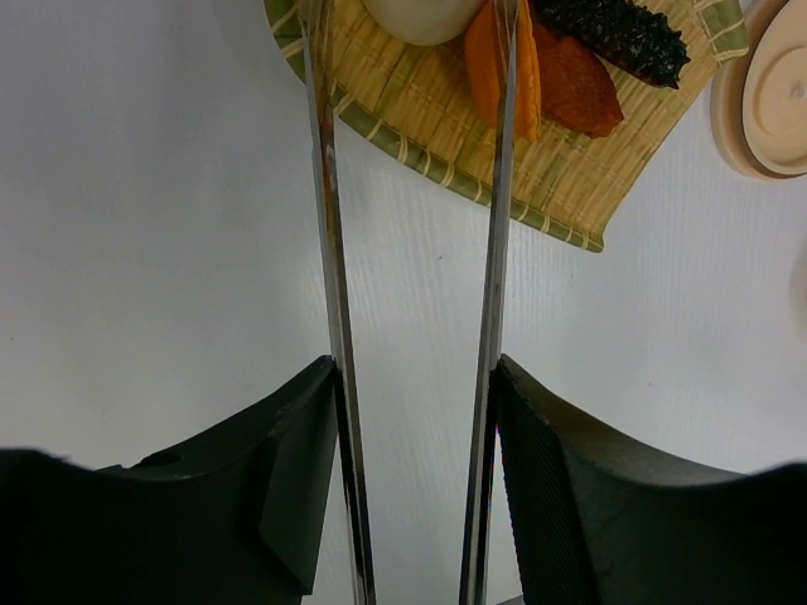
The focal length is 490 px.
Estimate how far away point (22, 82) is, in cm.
19.5
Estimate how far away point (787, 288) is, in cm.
35.4
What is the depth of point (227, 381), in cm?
26.4
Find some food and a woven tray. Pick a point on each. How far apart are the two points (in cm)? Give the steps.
Food: pixel (578, 91), depth ~ 22.3 cm
Woven tray: pixel (401, 95), depth ~ 21.8 cm
Offset in the image plane ~ 8.0 cm
Depth offset = 22.3 - 21.8 = 0.5 cm
Straight-line distance = sqrt(offset in the image plane**2 + depth offset**2) = sqrt(8.0**2 + 0.5**2) = 8.0 cm
